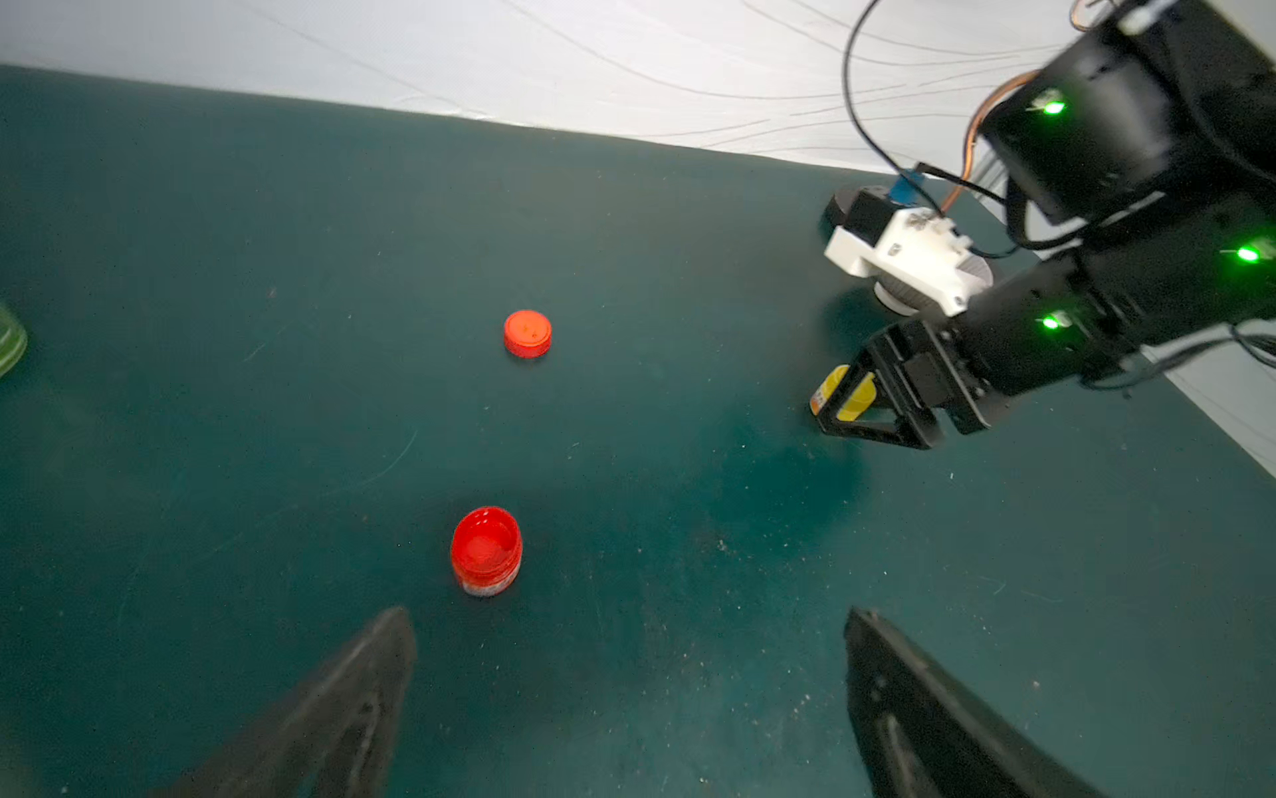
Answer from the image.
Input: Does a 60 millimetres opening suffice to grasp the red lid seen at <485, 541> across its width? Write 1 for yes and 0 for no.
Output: 1
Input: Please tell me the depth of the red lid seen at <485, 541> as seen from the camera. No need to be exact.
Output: ~21 centimetres.
